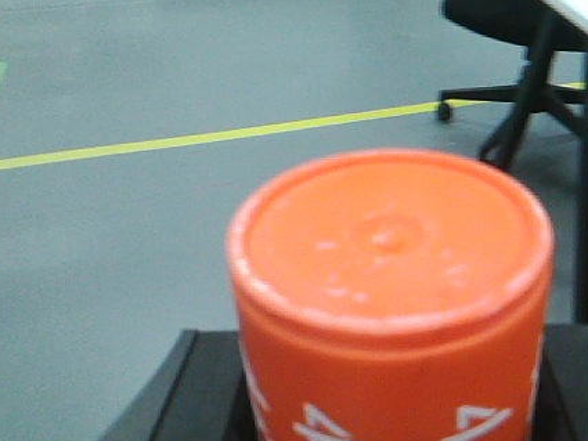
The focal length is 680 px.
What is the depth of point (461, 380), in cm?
8.0
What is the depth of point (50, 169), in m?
2.011
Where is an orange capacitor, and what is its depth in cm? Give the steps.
Location: (390, 270)
Edges: (241, 344), (538, 344)
Span in pixels = 538 - 241 = 297 px
Real span ~ 3.8 cm
Depth = focal length * real span / span in pixels = 680 * 3.8 / 297 = 8.7 cm
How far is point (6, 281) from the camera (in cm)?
161.1
